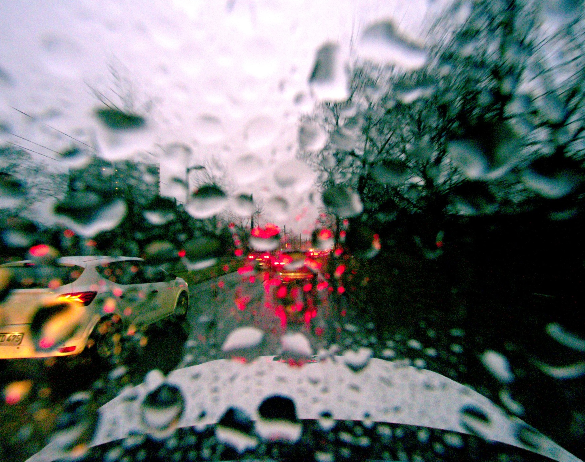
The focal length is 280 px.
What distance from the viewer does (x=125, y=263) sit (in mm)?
4502

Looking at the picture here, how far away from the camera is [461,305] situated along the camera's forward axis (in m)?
5.08

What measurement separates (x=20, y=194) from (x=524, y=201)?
39115 millimetres

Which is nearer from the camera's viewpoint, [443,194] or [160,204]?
[443,194]

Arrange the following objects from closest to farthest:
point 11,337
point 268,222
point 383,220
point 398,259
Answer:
point 11,337, point 398,259, point 383,220, point 268,222

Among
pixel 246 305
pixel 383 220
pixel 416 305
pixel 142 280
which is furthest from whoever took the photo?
pixel 383 220

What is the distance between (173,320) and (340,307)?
623 cm

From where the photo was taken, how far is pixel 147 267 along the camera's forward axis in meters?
5.15

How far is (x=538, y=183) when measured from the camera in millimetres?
8319

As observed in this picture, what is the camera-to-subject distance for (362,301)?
746 centimetres

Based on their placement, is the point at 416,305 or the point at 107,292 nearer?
the point at 107,292

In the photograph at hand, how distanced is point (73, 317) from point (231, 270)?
1772 centimetres

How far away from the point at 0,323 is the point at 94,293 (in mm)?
934

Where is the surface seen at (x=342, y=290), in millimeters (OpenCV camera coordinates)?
(1878, 2192, 10370)

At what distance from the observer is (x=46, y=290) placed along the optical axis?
10.2ft

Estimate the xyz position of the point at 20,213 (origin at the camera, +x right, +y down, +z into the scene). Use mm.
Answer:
(-32243, -2013, 33326)

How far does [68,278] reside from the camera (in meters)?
3.35

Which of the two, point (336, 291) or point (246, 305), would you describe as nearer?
point (246, 305)

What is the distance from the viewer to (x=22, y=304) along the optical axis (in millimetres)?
2890

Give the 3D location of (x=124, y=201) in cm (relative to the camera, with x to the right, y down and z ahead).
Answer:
(-590, -103, 994)

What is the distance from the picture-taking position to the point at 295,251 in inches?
421

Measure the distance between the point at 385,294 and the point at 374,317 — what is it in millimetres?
1800

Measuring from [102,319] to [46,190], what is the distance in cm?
3583
